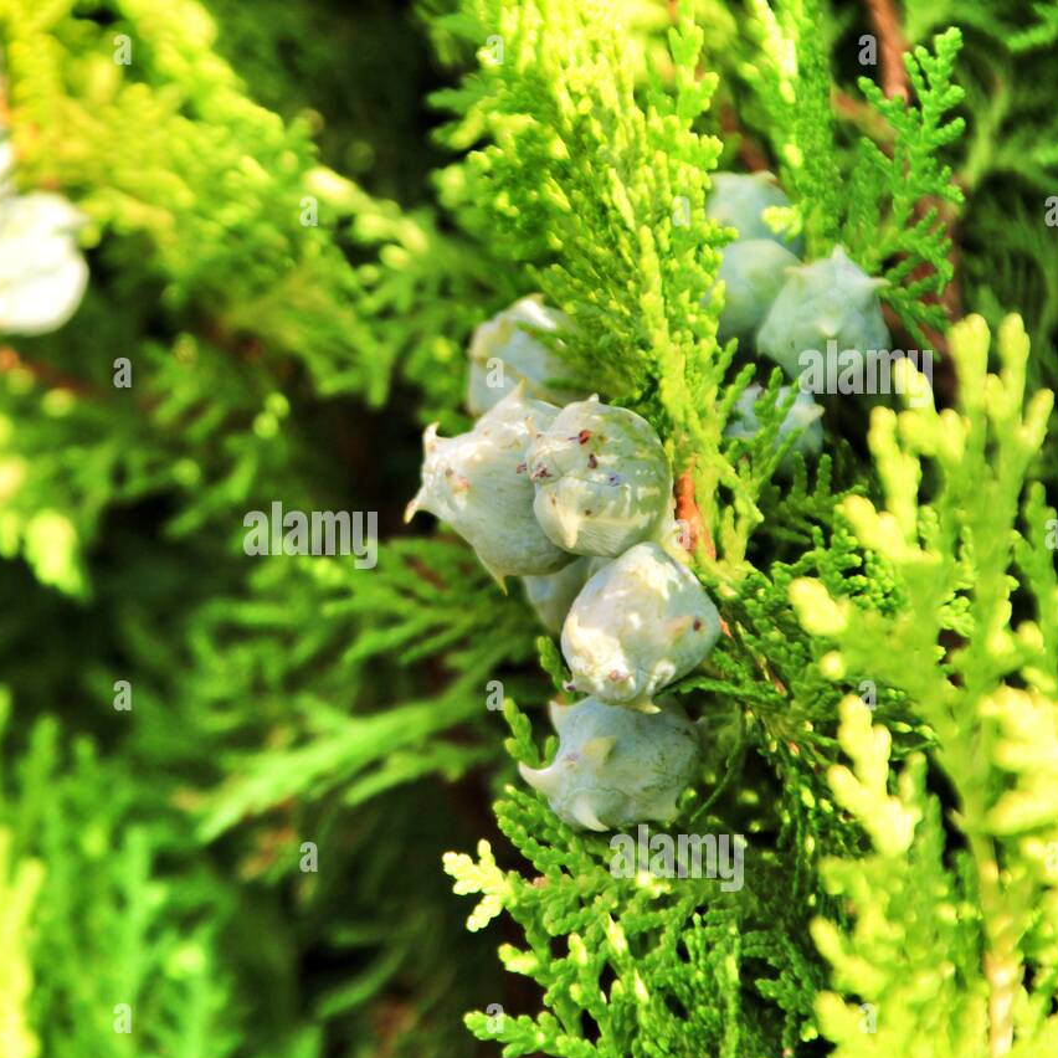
A gripper closing on the ripe juniper cone at 492,488 needs an opening of about 1.5 cm.
The distance from the camera to the ripe juniper cone at 492,488 is 18.5 cm.
The physical length of the cluster of berries at 580,569 comes to roughly 4.6 cm.
Looking through the camera, the cluster of berries at 580,569 is about 19.2 cm away.
